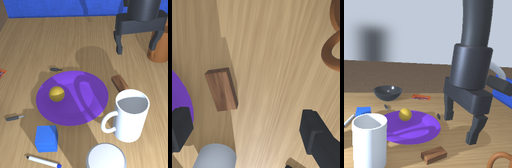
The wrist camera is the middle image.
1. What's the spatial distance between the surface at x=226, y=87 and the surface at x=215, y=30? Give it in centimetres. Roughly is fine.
7 centimetres
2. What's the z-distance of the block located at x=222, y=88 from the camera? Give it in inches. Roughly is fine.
8 inches
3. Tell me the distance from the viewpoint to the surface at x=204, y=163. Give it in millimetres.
236 millimetres
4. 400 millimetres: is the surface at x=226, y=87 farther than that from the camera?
no
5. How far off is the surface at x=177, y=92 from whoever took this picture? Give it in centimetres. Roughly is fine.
21 centimetres
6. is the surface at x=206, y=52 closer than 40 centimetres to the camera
yes
